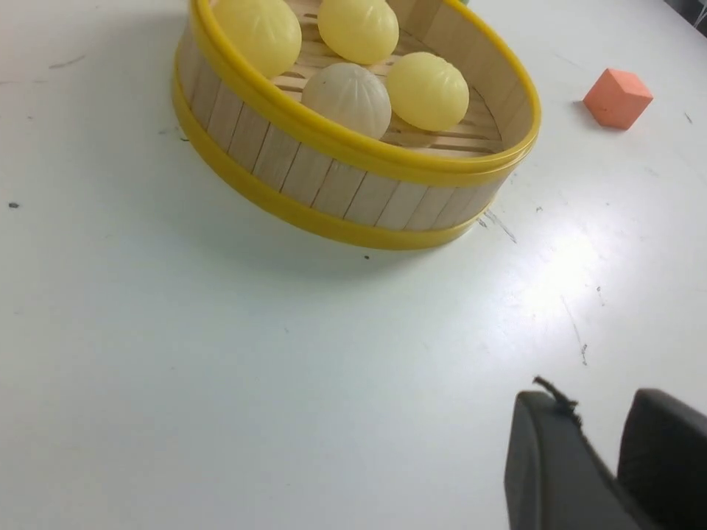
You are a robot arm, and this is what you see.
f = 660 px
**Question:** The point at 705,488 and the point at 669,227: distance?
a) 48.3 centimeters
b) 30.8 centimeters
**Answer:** a

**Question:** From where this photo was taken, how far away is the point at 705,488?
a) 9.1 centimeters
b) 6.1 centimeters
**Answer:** a

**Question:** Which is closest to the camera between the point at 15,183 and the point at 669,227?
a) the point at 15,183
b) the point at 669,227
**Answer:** a

